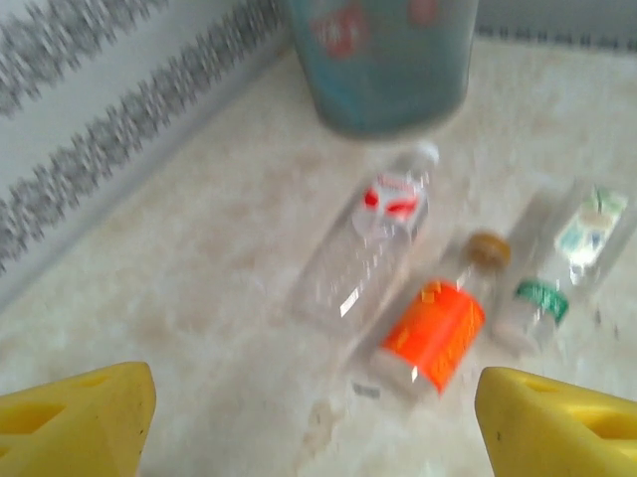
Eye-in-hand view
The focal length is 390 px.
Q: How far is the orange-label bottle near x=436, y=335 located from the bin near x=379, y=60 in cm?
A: It comes to 30.2 centimeters.
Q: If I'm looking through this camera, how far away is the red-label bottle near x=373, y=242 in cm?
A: 37.9 centimeters or so.
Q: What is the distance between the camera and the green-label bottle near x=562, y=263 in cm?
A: It's about 30.5 centimeters away.
